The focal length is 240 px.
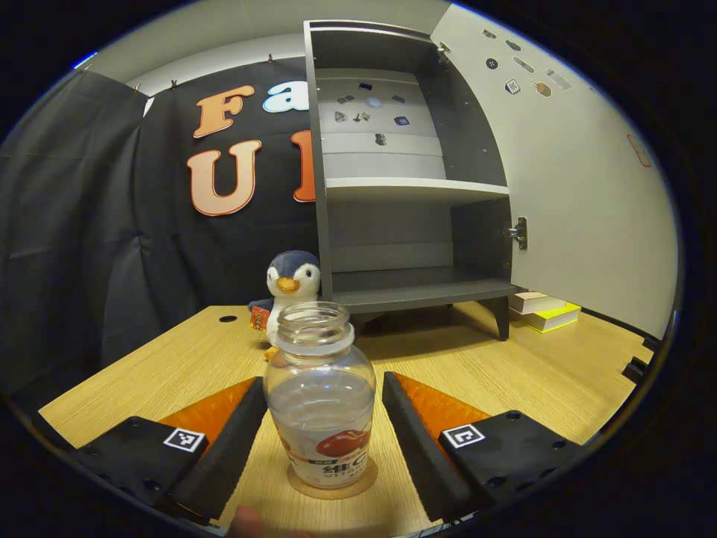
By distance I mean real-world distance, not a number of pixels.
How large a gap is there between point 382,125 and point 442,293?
0.577 m

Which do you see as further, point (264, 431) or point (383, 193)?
point (383, 193)

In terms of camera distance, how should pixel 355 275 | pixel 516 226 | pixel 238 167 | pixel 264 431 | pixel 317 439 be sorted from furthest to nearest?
pixel 238 167 → pixel 355 275 → pixel 516 226 → pixel 264 431 → pixel 317 439

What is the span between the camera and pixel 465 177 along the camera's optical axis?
0.544 metres

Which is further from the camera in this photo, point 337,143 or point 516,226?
point 337,143

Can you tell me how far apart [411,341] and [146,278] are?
96.9 centimetres

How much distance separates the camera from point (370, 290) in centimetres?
44.2

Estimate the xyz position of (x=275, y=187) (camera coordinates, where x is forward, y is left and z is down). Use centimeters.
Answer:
(76.6, 28.0, -32.8)

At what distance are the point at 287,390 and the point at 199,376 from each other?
370 millimetres

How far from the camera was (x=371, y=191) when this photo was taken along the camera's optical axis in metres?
0.393

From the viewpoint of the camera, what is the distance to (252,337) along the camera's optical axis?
21.21 inches

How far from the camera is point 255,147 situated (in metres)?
0.731

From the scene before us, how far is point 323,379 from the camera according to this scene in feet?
0.361

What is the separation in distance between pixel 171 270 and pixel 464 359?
1.029 meters

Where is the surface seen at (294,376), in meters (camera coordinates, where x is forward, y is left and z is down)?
(0.110, 0.031, 0.063)

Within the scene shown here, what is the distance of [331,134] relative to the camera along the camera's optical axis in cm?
58.8

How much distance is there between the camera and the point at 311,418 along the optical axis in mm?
102
